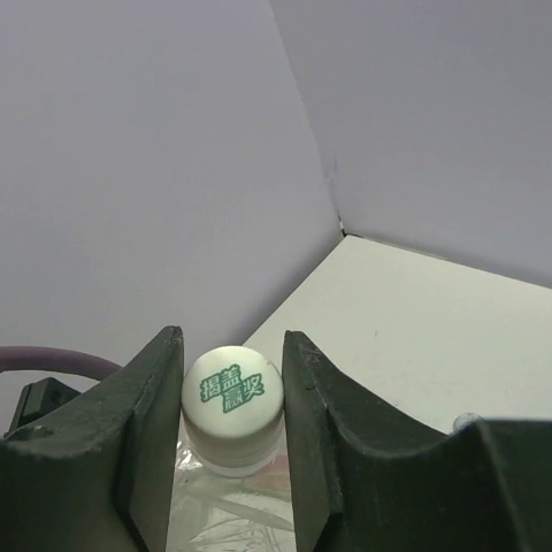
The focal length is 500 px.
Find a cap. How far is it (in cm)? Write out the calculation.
Location: (234, 382)
Edge pixels: (232, 346), (232, 476)
Size in pixels = 476 − 346 = 130 px
Physical size ≈ 3.6 cm
Distance = focal length × physical size / size in pixels = 500 × 3.6 / 130 = 13.8 cm
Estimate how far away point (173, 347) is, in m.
0.126
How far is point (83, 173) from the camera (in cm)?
60.6
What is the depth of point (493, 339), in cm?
70.1
